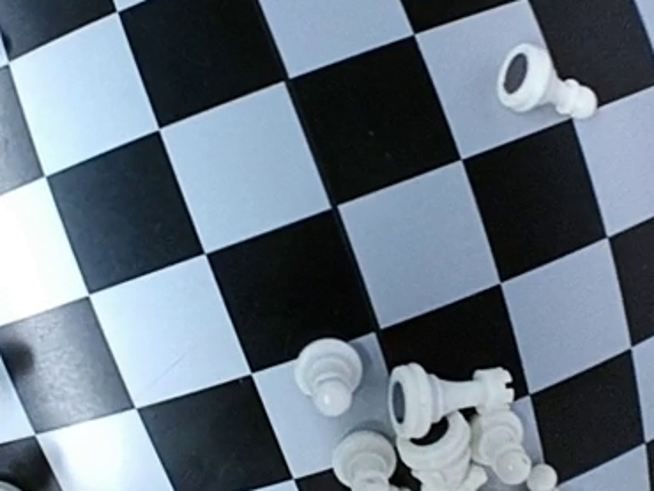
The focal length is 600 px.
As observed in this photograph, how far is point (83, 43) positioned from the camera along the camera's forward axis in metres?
0.13

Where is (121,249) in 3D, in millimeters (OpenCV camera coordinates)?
(-49, 1, 139)

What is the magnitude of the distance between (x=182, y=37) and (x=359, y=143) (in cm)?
4.9

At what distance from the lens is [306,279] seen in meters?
0.14

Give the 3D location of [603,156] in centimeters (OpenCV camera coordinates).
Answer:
(7.1, -2.2, 14.1)

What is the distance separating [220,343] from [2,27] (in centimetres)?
9.8

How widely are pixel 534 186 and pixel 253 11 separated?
0.08 meters

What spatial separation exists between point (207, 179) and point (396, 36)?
5.6 cm

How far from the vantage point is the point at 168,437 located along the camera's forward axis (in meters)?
0.14

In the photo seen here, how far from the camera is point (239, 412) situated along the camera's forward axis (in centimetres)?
14.5

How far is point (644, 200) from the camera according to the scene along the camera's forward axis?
0.14 metres

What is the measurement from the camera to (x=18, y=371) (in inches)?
5.57

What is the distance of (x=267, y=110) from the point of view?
136 mm

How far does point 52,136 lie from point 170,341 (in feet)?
0.19

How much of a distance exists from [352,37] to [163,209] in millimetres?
60

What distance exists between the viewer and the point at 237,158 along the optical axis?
0.450 feet

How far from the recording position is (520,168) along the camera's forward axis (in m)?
0.14

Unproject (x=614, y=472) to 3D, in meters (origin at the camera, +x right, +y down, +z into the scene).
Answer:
(0.085, 0.066, 0.154)
